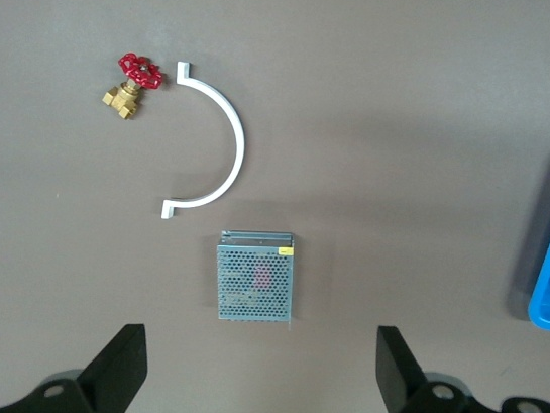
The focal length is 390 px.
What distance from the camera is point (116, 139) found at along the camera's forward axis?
20.11 inches

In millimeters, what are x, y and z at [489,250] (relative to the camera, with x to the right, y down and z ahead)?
(302, 62, 540)

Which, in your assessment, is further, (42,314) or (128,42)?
(42,314)

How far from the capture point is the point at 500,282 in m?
0.553

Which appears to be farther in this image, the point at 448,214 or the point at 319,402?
the point at 319,402

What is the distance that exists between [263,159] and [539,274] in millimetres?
402

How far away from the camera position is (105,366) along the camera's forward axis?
0.120 meters

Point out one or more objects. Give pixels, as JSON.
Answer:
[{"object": "grey mesh box", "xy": [254, 278]}]

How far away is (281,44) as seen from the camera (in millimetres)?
471

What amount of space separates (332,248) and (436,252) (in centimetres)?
14.6

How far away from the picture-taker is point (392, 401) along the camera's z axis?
0.128 metres

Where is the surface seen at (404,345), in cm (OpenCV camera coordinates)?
(4.4, 4.8, 13.3)

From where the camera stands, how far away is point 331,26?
0.463 meters

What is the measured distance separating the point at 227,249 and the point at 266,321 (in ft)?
0.475

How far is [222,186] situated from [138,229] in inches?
5.60

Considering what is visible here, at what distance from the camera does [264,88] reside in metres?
0.486

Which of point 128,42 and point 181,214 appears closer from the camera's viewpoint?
point 128,42

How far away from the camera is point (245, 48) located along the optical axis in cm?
47.3
